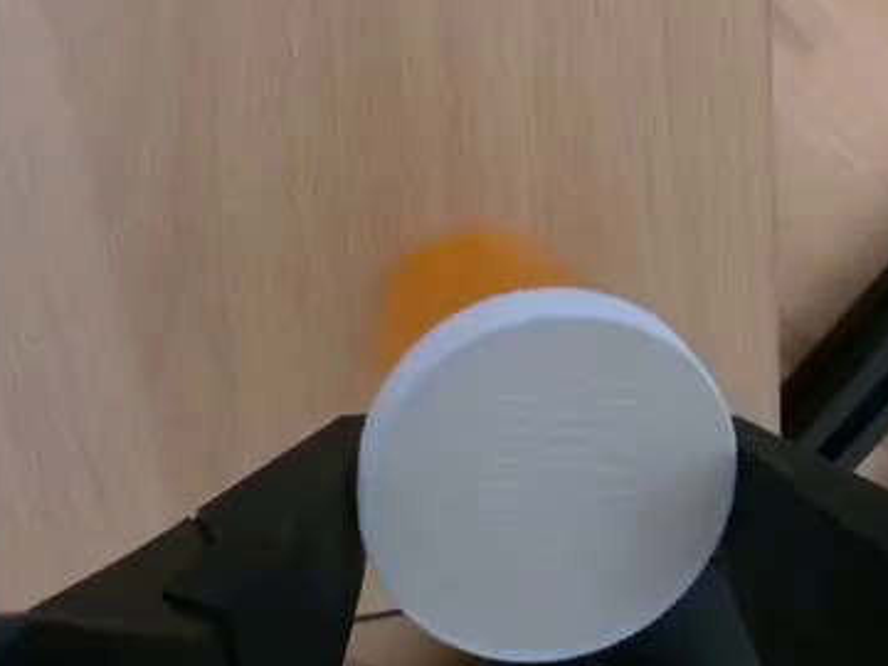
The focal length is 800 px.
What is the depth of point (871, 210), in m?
0.207
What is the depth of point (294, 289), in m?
0.148
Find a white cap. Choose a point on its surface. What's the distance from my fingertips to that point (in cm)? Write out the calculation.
Where the fingertips would meet: at (548, 444), depth ~ 10.9 cm
White cap: at (546, 460), depth ~ 9.3 cm
Ahead = object depth - fingertip depth = 9.3 - 10.9 = -1.6 cm
Right of the fingertips ~ -0.2 cm
Down from the fingertips ~ -0.1 cm
Straight-line distance = sqrt(ahead**2 + right**2 + down**2) = sqrt((-1.6)**2 + (-0.2)**2 + (-0.1)**2) = 1.6 cm
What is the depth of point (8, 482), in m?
0.150
